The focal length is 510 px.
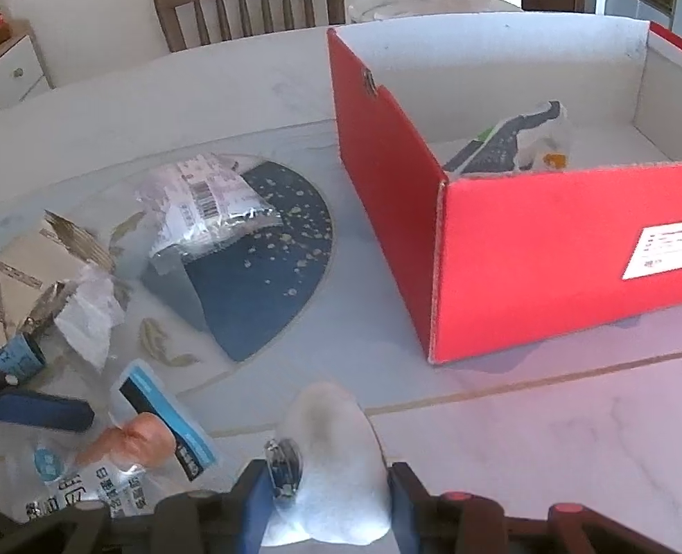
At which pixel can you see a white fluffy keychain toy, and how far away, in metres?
(336, 476), 0.132 metres

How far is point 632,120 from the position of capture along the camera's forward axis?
415mm

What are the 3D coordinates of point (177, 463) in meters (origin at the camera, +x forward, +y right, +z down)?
(0.219, -0.076, 0.085)

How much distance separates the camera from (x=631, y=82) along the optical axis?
386 millimetres

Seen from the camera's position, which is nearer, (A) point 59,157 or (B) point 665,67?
(B) point 665,67

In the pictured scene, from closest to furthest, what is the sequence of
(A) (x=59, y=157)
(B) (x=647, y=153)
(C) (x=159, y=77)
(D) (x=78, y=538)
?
1. (D) (x=78, y=538)
2. (B) (x=647, y=153)
3. (A) (x=59, y=157)
4. (C) (x=159, y=77)

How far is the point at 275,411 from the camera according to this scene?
245 mm

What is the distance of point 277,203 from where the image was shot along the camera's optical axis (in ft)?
1.20

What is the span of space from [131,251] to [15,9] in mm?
1227

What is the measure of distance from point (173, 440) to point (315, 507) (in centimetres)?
11.4

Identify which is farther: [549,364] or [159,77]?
[159,77]

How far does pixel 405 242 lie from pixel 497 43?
0.21 metres

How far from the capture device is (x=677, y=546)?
0.562ft

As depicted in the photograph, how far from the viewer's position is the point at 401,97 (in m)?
0.37

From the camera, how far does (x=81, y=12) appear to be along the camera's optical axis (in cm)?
110.4

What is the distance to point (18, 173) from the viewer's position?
18.86 inches

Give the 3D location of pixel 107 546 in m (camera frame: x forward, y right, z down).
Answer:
(0.073, -0.041, 0.045)

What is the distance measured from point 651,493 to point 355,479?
159 mm
